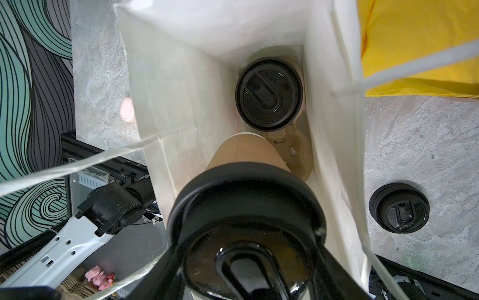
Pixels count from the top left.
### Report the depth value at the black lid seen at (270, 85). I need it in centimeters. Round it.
20 cm

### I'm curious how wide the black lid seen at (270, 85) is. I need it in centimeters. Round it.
8 cm

